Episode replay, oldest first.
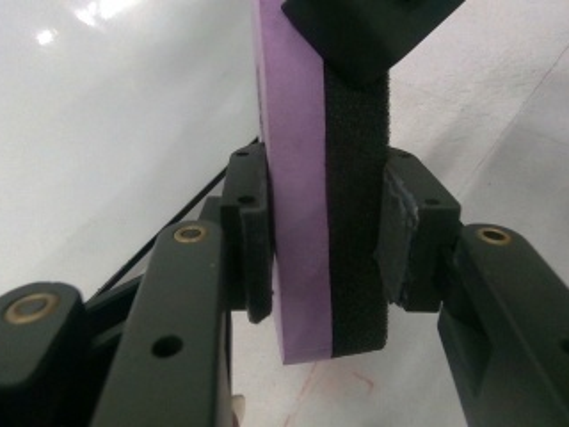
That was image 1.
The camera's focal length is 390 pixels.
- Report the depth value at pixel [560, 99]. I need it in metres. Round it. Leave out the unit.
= 0.20
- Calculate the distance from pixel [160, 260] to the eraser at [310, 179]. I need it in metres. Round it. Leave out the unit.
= 0.04
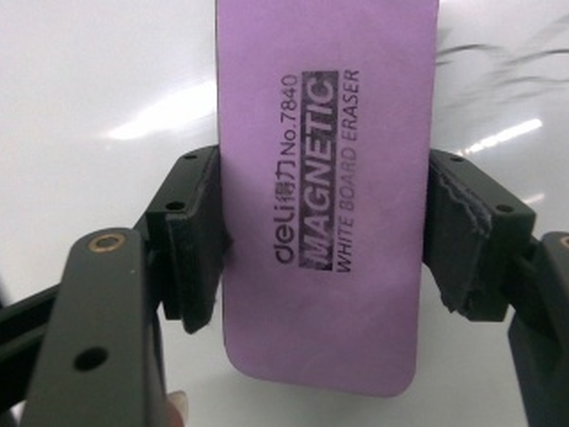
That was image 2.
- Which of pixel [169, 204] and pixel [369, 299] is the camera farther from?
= pixel [369, 299]
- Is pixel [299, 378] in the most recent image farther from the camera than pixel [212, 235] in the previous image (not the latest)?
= Yes
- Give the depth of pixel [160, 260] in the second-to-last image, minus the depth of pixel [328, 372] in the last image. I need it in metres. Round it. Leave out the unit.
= -0.04
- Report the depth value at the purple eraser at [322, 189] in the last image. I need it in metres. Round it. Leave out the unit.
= 0.10
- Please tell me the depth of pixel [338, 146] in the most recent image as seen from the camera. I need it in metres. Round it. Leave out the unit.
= 0.10
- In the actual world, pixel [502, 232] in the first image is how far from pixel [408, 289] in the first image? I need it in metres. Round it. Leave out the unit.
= 0.02
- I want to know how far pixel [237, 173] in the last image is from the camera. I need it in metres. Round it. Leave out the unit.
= 0.10
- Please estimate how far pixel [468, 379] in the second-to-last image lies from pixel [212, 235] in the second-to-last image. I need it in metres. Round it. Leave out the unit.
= 0.06
